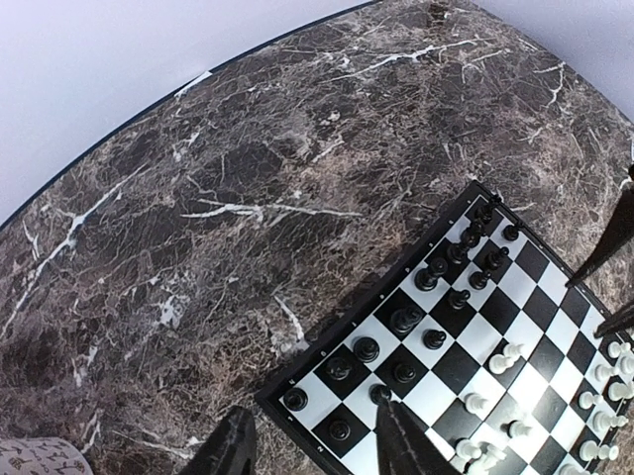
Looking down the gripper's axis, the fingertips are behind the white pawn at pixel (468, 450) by 5.6 cm.
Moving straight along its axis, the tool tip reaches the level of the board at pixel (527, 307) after 14.2 cm.
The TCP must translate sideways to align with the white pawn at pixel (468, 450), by 11.5 cm right.
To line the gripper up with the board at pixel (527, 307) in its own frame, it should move 18.7 cm right and 6.9 cm down.
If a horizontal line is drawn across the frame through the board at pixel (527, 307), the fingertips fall below it.
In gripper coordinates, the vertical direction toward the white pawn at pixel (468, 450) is down.
